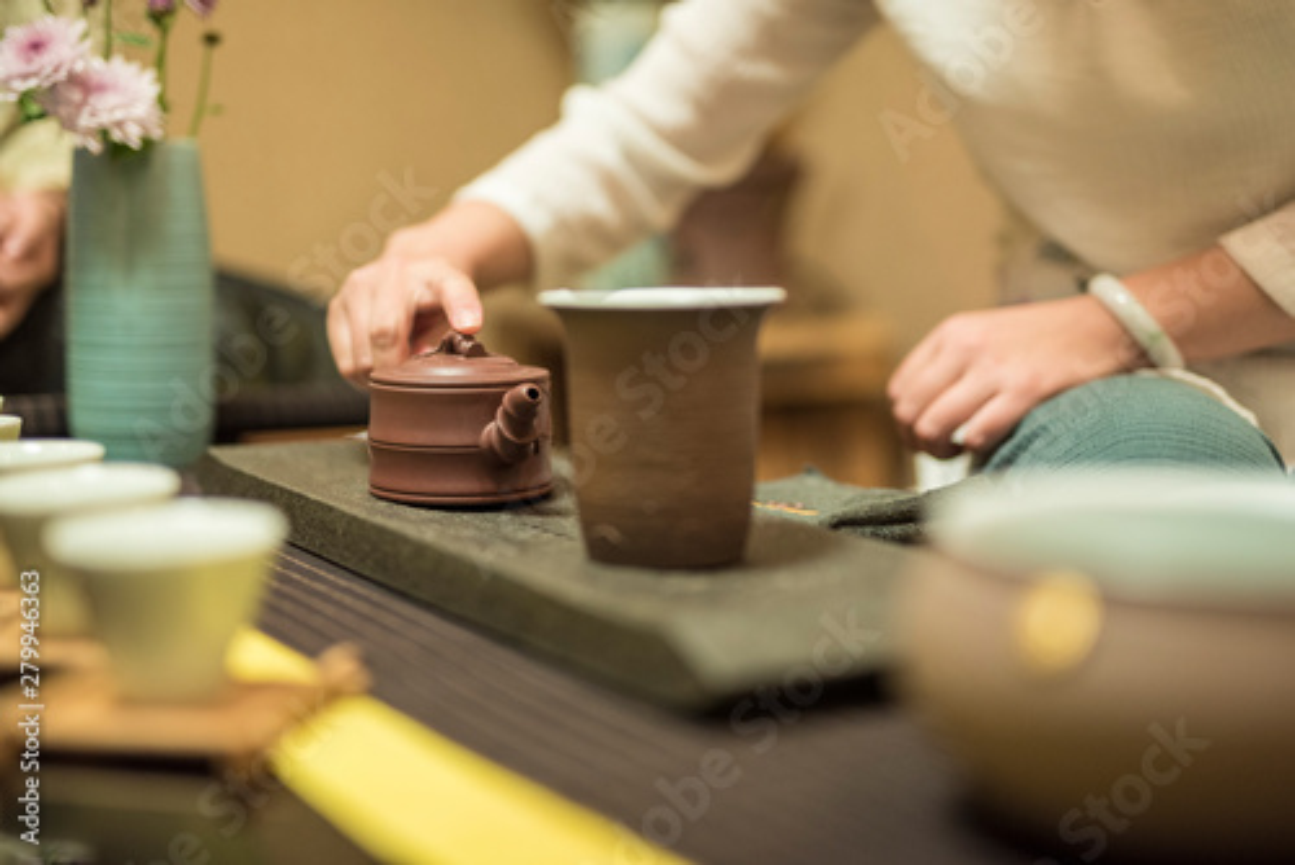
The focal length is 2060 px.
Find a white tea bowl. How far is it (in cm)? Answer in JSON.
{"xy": [172, 589], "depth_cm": 69.2}
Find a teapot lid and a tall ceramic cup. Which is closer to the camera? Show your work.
Teapot lid: pixel (457, 366), depth: about 95.3 cm
Tall ceramic cup: pixel (664, 420), depth: about 79.6 cm
Depths: 79.6 < 95.3
Closer to the camera: tall ceramic cup
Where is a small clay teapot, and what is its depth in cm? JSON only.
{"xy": [459, 428], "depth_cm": 93.9}
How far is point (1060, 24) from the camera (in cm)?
109.5
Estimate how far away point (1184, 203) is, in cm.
111.4
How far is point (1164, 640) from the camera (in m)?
0.602
